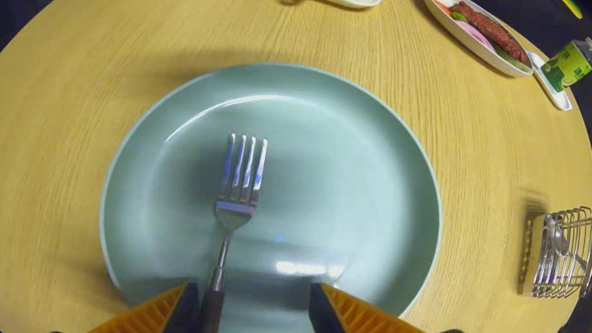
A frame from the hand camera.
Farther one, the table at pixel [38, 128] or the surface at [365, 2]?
surface at [365, 2]

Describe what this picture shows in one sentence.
A gripper with orange and black fingers is over a pale green plate with a fork on it, on a light wooden table with a dish of food, a green-labelled container and a wire utensil holder toward the right.

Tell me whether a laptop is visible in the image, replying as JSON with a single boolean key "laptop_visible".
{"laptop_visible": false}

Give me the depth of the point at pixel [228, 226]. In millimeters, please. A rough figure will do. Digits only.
153

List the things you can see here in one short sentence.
There is a table, a pale green plate, a fork, a white dish of food, a green-labelled container, a wire holder with metal utensils, and two orange-and-black gripper fingers.

